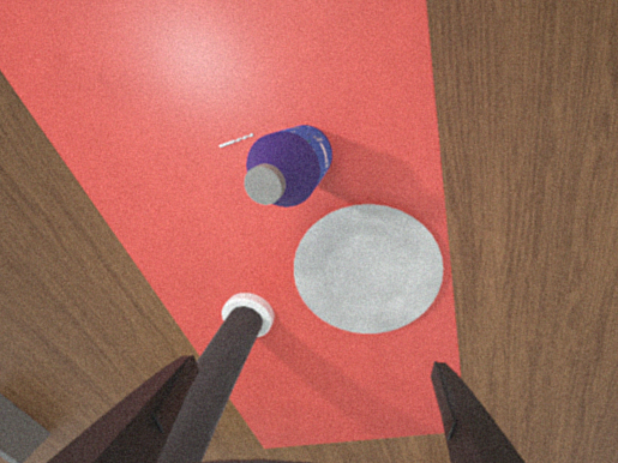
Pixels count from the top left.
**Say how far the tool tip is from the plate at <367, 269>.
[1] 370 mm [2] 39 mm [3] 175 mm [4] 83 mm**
1

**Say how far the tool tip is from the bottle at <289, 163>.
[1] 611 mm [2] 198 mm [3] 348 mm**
2

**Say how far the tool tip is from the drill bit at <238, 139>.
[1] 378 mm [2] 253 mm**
1

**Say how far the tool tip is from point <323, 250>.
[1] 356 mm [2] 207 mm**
1

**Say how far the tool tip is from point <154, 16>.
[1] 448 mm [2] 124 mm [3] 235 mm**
1

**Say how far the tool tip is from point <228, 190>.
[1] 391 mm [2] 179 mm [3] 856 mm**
1

